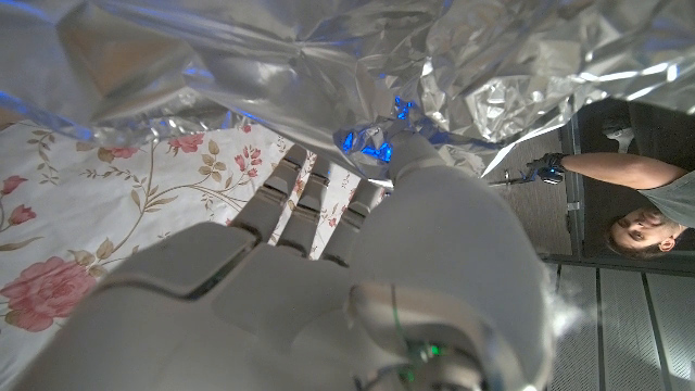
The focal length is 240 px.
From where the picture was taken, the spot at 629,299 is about 1.42 metres away.
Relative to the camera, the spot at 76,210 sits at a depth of 0.35 metres.
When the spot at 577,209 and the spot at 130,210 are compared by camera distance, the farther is the spot at 577,209.
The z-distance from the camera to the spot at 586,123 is 1.41 metres.
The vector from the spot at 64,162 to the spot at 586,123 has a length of 2.11 metres.
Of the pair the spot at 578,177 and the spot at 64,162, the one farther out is the spot at 578,177.
